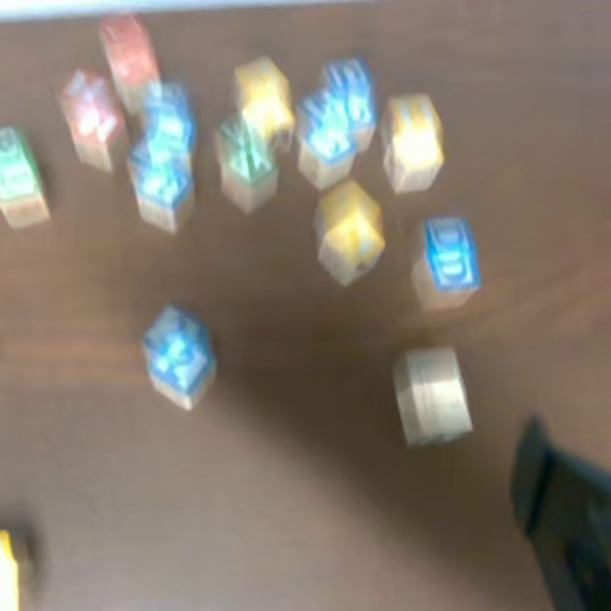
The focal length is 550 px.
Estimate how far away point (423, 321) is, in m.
0.372
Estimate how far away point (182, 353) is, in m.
0.324
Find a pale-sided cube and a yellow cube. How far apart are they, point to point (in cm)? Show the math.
Pale-sided cube: at (179, 355), depth ≈ 32.4 cm
Yellow cube: at (413, 138), depth ≈ 40.0 cm
Offset in the image plane ≈ 22.2 cm
Depth offset = 40.0 − 32.4 = 7.6 cm
Total distance = √(offset in the image plane² + depth offset²) = √(22.2² + 7.6²) = 23.5 cm
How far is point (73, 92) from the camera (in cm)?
41.4
